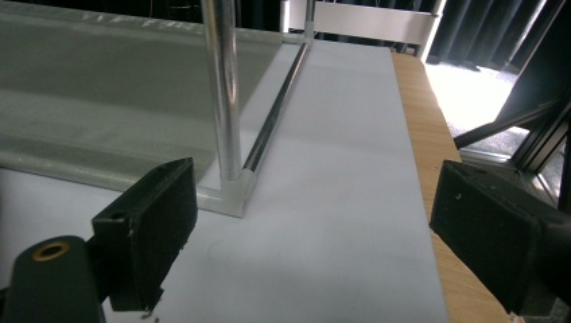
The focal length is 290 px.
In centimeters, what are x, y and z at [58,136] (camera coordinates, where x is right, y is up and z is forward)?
(-15.2, 1.7, 19.5)

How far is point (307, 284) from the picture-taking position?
0.428 feet

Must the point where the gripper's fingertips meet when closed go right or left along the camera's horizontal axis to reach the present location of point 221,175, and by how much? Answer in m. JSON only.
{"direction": "left", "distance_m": 0.039}

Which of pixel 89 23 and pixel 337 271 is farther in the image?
pixel 89 23

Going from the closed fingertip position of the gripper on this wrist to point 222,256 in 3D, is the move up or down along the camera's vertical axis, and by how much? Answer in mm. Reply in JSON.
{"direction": "down", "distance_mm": 38}

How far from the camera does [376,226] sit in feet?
0.51

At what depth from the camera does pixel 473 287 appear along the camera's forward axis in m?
0.14

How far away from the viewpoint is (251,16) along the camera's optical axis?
1.94 m

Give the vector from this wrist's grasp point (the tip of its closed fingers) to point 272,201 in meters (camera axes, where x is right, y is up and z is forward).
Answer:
(-0.016, -0.016, 0.054)

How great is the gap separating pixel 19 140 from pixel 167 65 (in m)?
0.14

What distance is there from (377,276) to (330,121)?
0.13 metres

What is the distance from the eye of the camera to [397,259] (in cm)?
14.3

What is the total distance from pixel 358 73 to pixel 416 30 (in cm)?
142.7

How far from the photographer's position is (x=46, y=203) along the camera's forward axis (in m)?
0.15

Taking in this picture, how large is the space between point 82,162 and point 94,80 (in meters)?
0.12

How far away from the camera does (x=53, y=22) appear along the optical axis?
0.37 metres

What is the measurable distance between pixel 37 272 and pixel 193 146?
0.15m

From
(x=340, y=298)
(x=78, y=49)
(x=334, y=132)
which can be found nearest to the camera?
(x=340, y=298)

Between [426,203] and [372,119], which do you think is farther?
[372,119]

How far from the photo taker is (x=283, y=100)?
245 mm

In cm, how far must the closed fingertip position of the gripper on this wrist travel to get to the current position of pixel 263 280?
5.4

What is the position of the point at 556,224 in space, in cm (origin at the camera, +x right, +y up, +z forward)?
(5.6, -1.3, 6.0)

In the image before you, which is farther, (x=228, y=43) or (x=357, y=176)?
(x=357, y=176)

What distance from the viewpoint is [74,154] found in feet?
0.60

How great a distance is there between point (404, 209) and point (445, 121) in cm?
13.8

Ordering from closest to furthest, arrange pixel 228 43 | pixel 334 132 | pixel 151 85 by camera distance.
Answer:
1. pixel 228 43
2. pixel 334 132
3. pixel 151 85

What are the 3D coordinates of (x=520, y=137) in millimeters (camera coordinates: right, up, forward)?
(987, 98, 1217)
